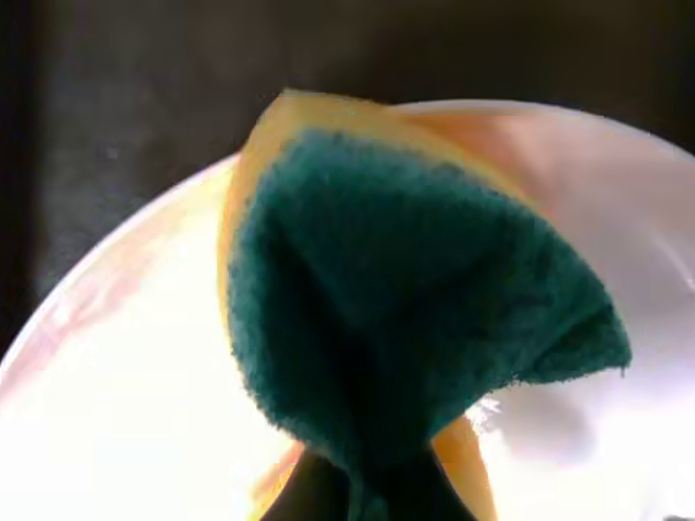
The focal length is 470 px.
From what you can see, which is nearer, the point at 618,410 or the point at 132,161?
the point at 132,161

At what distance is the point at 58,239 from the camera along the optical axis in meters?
0.099

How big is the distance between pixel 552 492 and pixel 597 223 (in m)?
0.081

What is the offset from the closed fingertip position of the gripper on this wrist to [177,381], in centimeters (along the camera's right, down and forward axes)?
(-4.2, -0.7, 1.2)

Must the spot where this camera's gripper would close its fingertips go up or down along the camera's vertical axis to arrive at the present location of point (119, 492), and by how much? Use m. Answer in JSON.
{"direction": "down", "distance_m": 0.022}

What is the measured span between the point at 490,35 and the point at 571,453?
0.111m

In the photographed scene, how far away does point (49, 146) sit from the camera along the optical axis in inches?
3.66

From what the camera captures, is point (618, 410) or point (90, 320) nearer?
point (90, 320)

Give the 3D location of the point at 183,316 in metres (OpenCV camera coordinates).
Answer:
(-0.035, 0.012, 0.102)

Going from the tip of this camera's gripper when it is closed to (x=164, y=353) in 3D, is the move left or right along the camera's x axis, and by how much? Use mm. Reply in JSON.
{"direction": "left", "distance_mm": 44}

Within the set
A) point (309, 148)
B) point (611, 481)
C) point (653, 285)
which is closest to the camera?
point (309, 148)

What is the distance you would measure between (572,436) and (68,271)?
0.431 feet

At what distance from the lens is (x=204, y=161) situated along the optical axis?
0.317 ft

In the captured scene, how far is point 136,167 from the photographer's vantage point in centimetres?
9.6

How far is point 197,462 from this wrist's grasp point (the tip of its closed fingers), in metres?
0.048

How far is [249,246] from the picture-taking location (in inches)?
3.50

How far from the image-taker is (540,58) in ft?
0.317

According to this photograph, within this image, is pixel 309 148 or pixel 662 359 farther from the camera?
pixel 662 359

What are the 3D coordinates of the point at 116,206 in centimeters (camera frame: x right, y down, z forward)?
(-4.7, -1.1, 9.8)

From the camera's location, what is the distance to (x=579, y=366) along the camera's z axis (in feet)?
0.365

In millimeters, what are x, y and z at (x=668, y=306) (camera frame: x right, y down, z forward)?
(79, 11, 111)

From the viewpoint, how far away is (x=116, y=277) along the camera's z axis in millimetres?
98

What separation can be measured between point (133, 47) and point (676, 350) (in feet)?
0.466

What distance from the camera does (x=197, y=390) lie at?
108mm

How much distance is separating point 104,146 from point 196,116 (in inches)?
0.73

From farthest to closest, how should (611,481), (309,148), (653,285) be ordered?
(611,481)
(653,285)
(309,148)

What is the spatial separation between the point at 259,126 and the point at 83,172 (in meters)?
0.036
